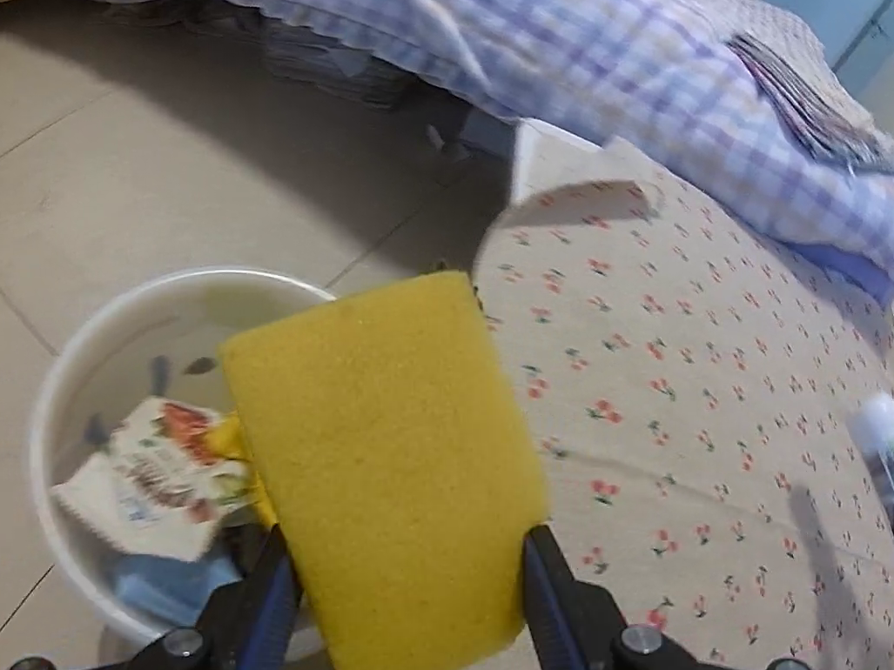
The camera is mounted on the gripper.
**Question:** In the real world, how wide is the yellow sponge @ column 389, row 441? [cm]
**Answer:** About 5.8cm across.

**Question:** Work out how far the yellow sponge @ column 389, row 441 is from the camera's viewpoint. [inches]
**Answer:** The yellow sponge @ column 389, row 441 sits about 4.4in away.

